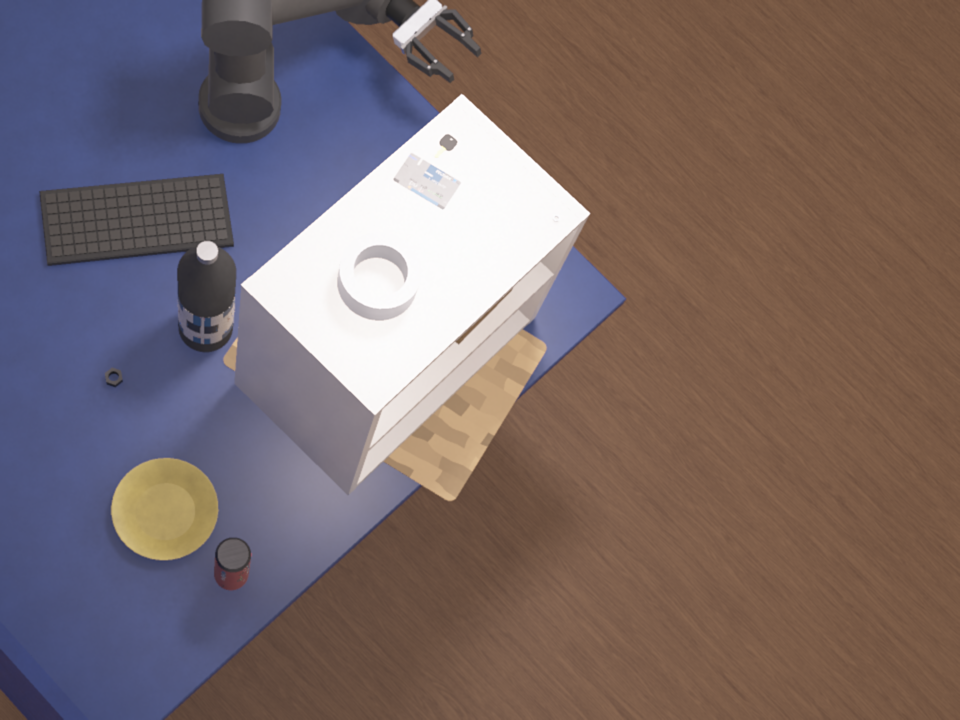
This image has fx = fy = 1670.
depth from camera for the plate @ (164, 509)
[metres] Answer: 2.60
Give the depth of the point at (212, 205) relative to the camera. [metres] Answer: 2.77
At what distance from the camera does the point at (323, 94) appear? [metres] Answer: 2.89
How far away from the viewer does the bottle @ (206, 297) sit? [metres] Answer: 2.48
